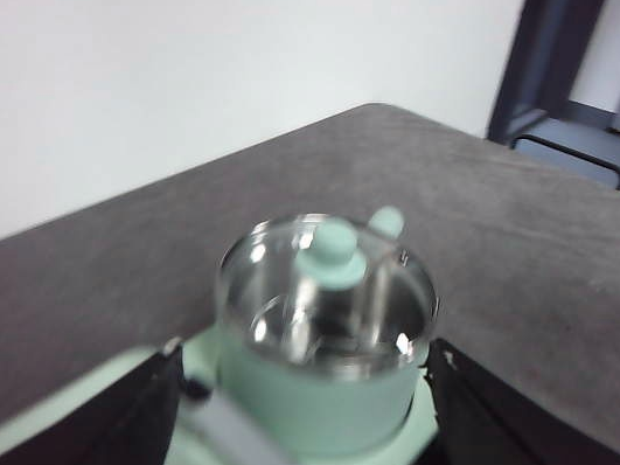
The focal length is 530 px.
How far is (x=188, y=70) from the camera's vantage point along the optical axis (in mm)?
715

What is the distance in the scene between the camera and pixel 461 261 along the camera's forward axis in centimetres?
65.7

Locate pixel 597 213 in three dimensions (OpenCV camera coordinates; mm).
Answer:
(420, -28, 782)

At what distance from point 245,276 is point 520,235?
45.4 centimetres

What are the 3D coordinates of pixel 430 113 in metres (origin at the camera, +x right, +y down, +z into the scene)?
(0.297, -0.293, 1.312)

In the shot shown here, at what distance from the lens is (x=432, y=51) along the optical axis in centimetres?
118.3

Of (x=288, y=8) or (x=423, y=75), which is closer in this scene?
(x=288, y=8)

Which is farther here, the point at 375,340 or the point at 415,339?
the point at 375,340

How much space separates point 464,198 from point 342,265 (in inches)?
19.06

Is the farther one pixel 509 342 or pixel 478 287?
pixel 478 287

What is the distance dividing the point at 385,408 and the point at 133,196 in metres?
0.490

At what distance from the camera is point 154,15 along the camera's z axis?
0.641m

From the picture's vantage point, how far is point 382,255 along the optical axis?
0.420 m

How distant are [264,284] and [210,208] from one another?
306 millimetres

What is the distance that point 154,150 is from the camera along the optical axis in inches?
28.75

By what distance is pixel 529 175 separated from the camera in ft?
2.839

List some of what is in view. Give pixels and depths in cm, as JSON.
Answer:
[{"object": "small steamer", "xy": [327, 388], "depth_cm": 31.8}]

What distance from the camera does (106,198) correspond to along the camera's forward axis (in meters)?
0.706
